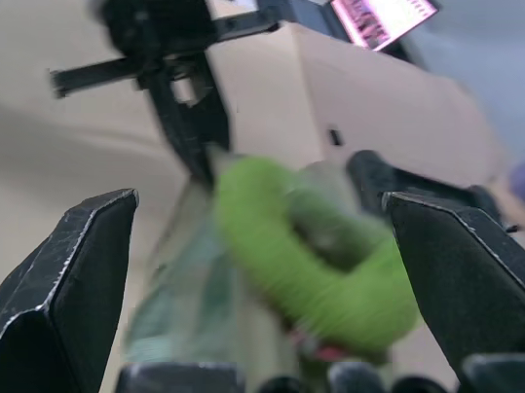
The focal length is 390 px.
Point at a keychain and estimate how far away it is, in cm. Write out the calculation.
Location: (316, 266)
Edge pixels: (278, 309), (345, 205)
Size in pixels = √((345 − 278)² + (309 − 205)²) = 124 px
True size ≈ 3.6 cm
Depth = focal length × true size ÷ size in pixels = 390 × 3.6 ÷ 124 = 11.3 cm
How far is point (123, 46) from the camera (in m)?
0.186
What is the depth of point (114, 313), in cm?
8.0
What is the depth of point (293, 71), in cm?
54.4
